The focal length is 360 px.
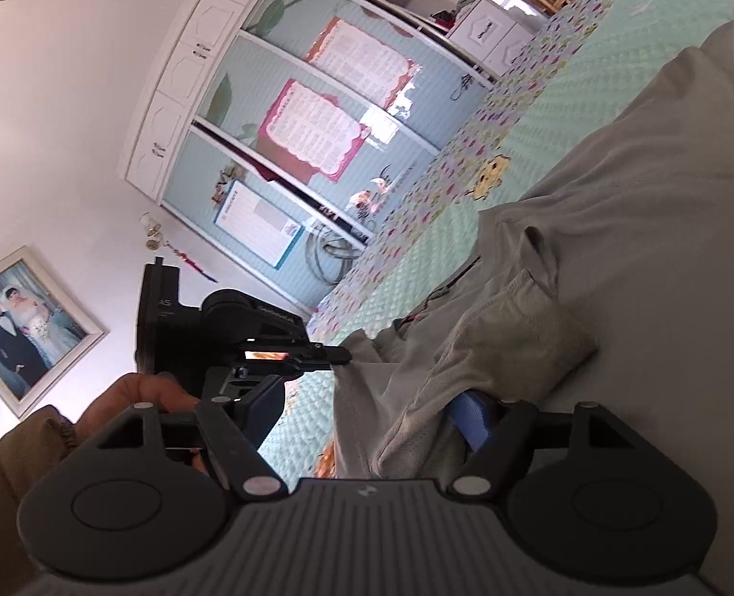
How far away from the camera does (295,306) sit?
2.70 m

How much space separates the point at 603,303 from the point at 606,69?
0.30 metres

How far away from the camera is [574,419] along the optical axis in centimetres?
7.7

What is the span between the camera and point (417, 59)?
68.14 inches

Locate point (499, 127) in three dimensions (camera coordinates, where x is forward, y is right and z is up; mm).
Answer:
(578, 247, 319)

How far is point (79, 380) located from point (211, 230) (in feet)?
5.11

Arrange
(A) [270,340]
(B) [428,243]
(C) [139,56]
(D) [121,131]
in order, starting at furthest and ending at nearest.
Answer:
(D) [121,131] > (C) [139,56] > (B) [428,243] > (A) [270,340]

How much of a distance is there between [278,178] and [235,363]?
2.21 m

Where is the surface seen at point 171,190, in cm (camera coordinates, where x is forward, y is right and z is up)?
(242.0, -154.8, 85.1)

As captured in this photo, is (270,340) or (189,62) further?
(189,62)

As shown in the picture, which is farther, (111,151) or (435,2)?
(111,151)

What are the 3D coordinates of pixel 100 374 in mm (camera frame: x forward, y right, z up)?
(1414, -1364, -392)

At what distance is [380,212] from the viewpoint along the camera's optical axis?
7.340 feet

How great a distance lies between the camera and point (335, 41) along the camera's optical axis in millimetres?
1736

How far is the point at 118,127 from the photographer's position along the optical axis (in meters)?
2.01

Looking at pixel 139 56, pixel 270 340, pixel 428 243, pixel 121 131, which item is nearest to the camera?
pixel 270 340

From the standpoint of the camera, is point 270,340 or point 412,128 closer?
point 270,340

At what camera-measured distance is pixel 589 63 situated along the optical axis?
0.29 metres

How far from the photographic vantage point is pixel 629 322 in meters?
0.10

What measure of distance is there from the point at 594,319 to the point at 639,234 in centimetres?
4.4

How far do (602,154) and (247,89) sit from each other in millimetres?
2375

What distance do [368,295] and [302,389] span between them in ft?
0.77

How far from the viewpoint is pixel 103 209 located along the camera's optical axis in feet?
6.71
